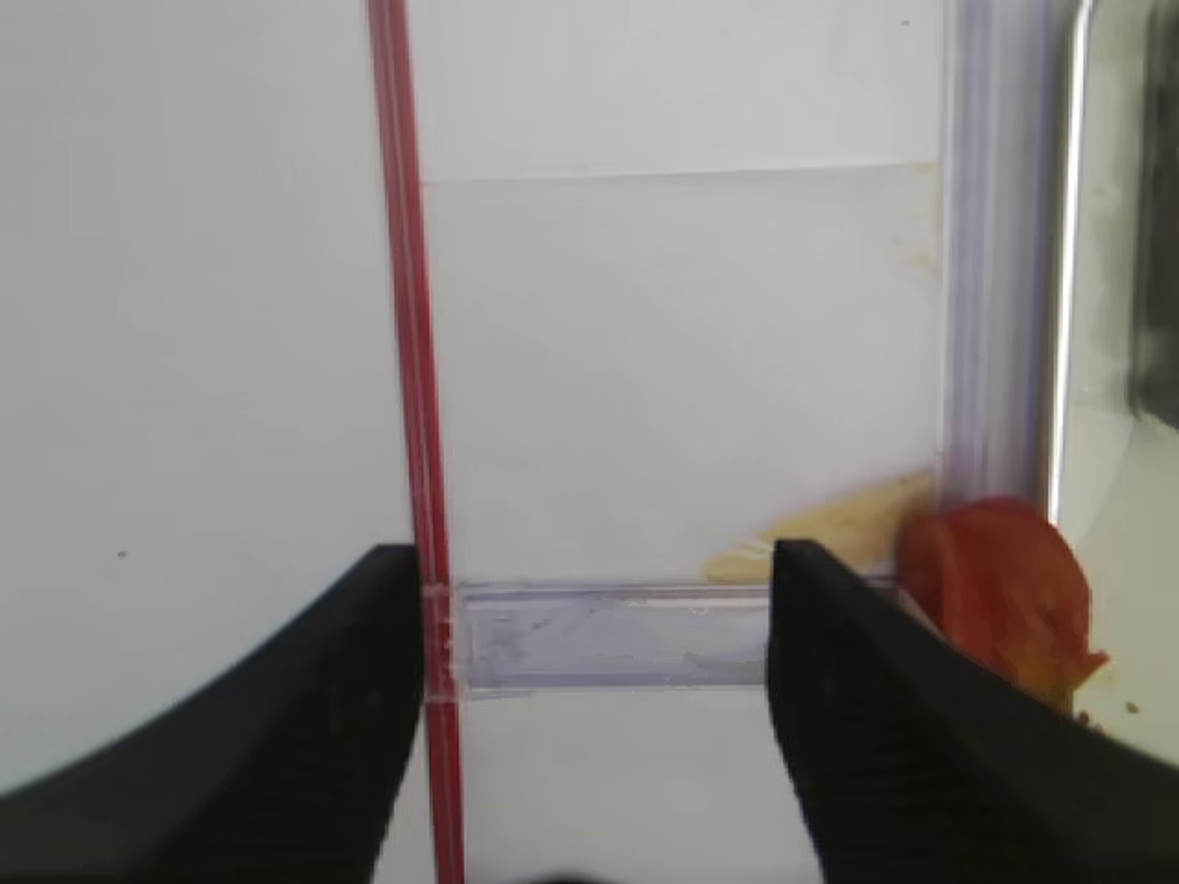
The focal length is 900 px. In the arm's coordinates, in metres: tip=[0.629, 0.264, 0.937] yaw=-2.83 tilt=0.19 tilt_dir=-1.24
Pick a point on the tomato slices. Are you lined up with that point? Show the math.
Tomato slices: pixel (997, 590)
Spot straight below the gripper: (591, 394)
Offset right in the image ~ 0.110 m
Offset up in the image ~ -0.047 m
Image right, in the arm's axes = (cos(yaw), sin(yaw)) = (cos(-2.83), sin(-2.83)) = (-0.952, -0.307)
Image up, in the arm's axes = (-sin(yaw), cos(yaw)) = (0.307, -0.952)
Move = offset right * image right + offset up * image up = 0.110 * (-0.952, -0.307) + (-0.047) * (0.307, -0.952) = (-0.119, 0.011) m
Target = tip + move = (0.629, 0.264) + (-0.119, 0.011) = (0.510, 0.275) m
Distance to move = sqrt((-0.119)**2 + 0.011**2) = 0.120 m
Lined up (within 0.02 m)? 0.120 >= 0.02, so no
